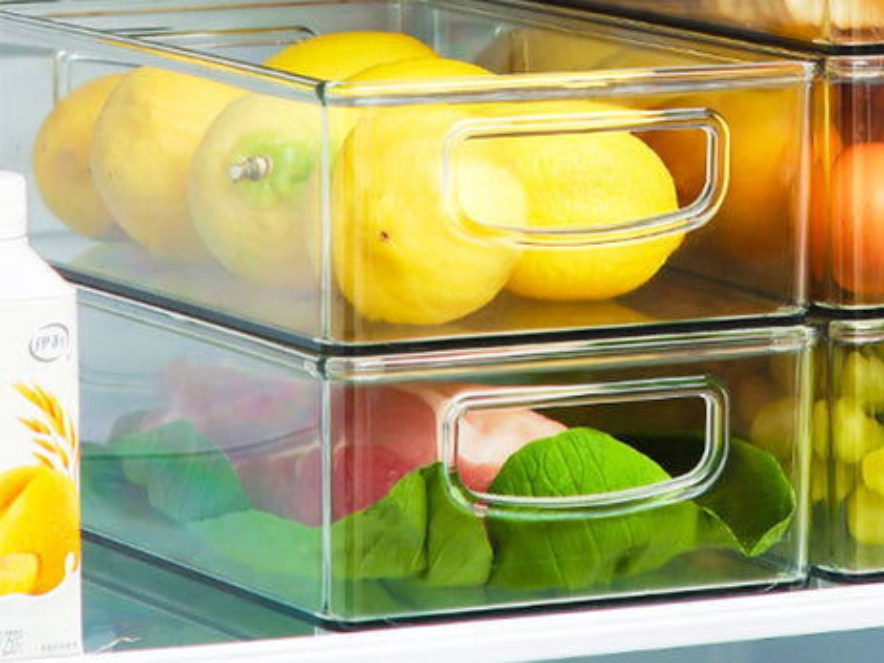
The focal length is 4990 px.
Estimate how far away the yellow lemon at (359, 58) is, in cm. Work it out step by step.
Edge pixels: (266, 67), (429, 46)
True size ≈ 5.2 cm
Size in pixels = √((429 - 266)² + (67 - 46)²) = 164 px
Distance from the camera = focal length · true size / size in pixels = 4990 · 5.2 / 164 = 158.2 cm
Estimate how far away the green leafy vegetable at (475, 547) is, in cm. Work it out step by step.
Edge pixels: (82, 512), (791, 526)
True size ≈ 21.1 cm
Size in pixels = √((791 - 82)² + (526 - 512)²) = 709 px
Distance from the camera = focal length · true size / size in pixels = 4990 · 21.1 / 709 = 148.5 cm
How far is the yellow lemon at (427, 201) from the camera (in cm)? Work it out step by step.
Edge pixels: (430, 103), (430, 327)
True size ≈ 6.5 cm
Size in pixels = 327 - 103 = 224 px
Distance from the camera = focal length · true size / size in pixels = 4990 · 6.5 / 224 = 144.8 cm
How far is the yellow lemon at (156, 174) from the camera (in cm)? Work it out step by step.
Edge pixels: (182, 72), (142, 247)
True size ≈ 5.5 cm
Size in pixels = √((182 - 142)² + (247 - 72)²) = 180 px
Distance from the camera = focal length · true size / size in pixels = 4990 · 5.5 / 180 = 152.5 cm
